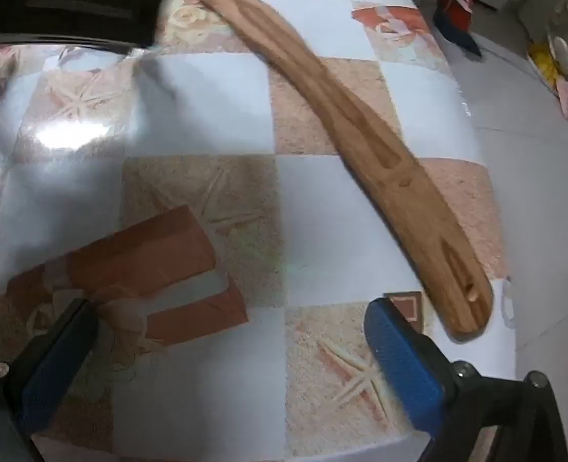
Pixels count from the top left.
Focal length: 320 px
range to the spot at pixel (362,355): 0.130m
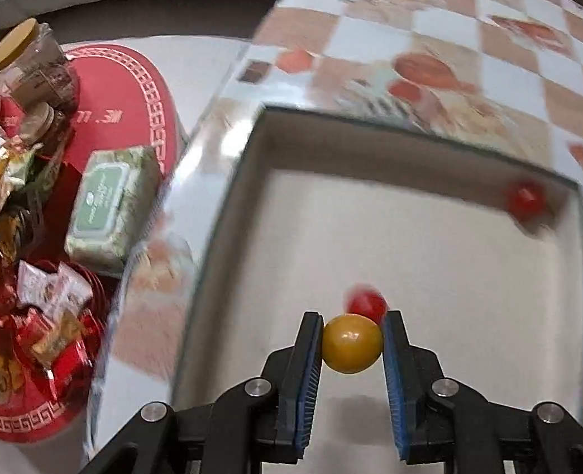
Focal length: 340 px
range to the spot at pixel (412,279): 0.182m
